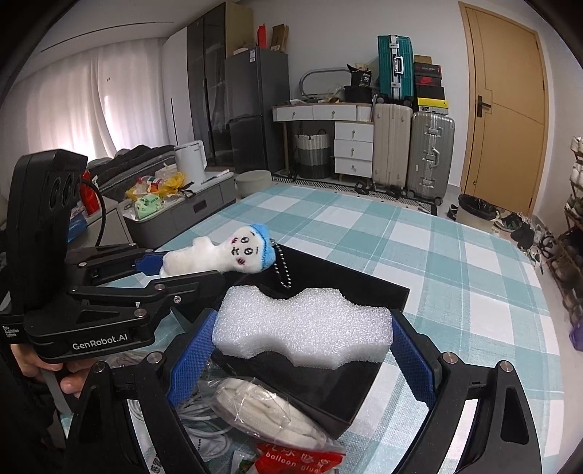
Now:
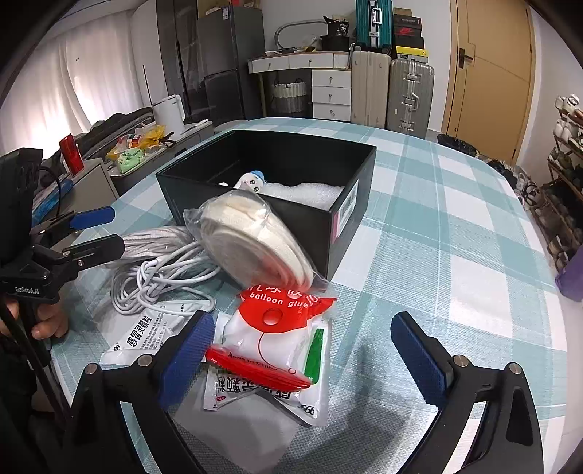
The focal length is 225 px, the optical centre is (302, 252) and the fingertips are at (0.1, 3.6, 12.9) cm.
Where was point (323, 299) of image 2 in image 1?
[333, 458]
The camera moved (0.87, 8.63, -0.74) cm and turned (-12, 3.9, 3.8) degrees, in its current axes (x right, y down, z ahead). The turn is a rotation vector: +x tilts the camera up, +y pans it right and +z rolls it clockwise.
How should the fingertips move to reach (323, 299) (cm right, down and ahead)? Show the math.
In image 1: (333, 458)
Lens distortion: too large to triangulate
Estimated depth ≈ 14.0 cm
Right of the camera = (x − centre x) × depth / focal length = (323 − 302) × 14.0 / 225 = 1.3 cm
Down from the camera = (y − centre y) × depth / focal length = (299 − 252) × 14.0 / 225 = 2.9 cm
Offset = (right, down, depth) − fingertips = (1.3, 2.9, 14.0) − (0.1, 3.6, 12.9) = (1.2, -0.7, 1.1) cm
Between the fingers? maybe
